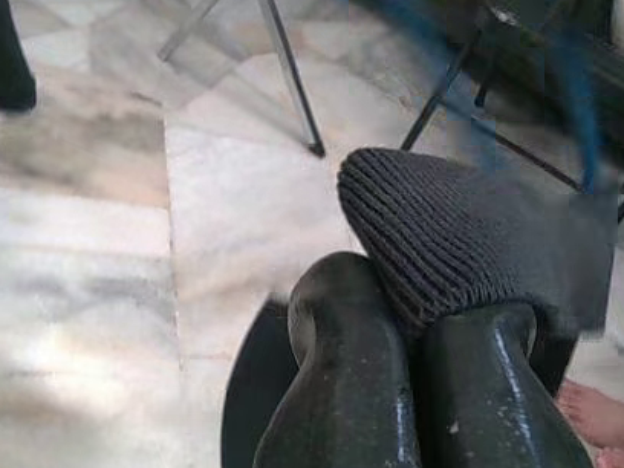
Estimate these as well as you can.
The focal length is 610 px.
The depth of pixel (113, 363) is 890 mm.
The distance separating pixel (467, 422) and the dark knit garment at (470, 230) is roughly 32 mm.
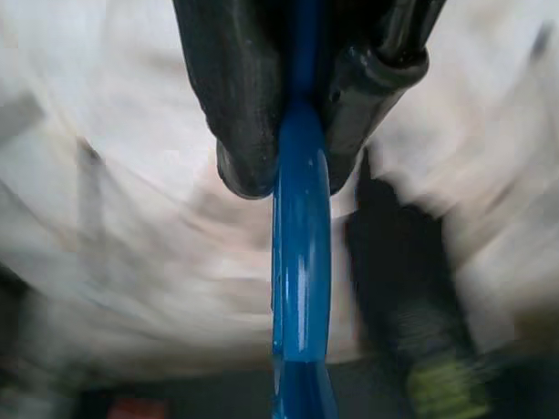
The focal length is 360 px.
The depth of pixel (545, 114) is 845 mm.
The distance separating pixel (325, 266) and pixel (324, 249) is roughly 3 mm.
